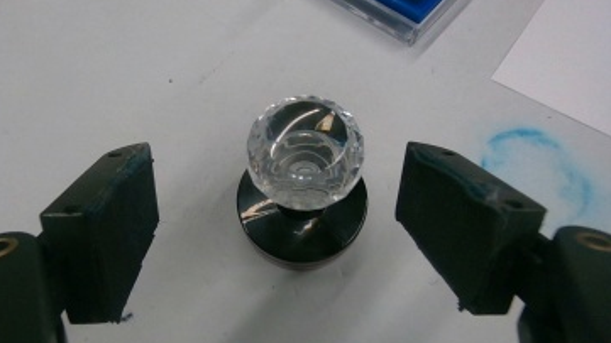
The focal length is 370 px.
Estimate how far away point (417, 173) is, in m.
0.100
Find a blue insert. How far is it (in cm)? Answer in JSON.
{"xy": [412, 9], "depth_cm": 18.4}
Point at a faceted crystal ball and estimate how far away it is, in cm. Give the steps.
Pixel: (305, 144)
Edges: (249, 153), (363, 153)
Size in pixels = 363 - 249 = 114 px
Physical size ≈ 3.1 cm
Distance from the camera = focal length * physical size / size in pixels = 370 * 3.1 / 114 = 10.1 cm
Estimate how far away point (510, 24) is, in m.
0.194
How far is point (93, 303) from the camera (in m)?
0.078
